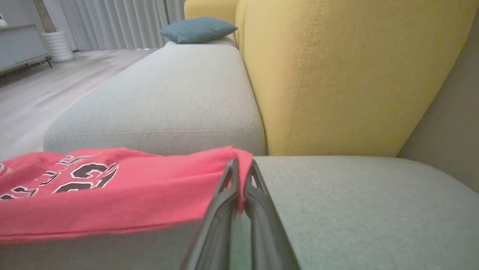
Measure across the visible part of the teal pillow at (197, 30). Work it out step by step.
Real size ~ 52.5 cm
Edges: (164, 36), (234, 25)
Size in the image = sqrt((234 - 164)**2 + (36 - 25)**2) = 71 px
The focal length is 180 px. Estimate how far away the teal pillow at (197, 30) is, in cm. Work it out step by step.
Distance from the camera = focal length * real size / size in the image = 180 * 52.5 / 71 = 133.1 cm
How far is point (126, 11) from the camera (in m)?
2.764
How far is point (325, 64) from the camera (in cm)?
29.4
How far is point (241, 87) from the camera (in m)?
0.617
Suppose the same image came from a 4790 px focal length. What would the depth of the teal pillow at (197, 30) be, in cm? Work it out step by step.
Distance from the camera = focal length * real size / size in the image = 4790 * 52.5 / 71 = 3541.9 cm
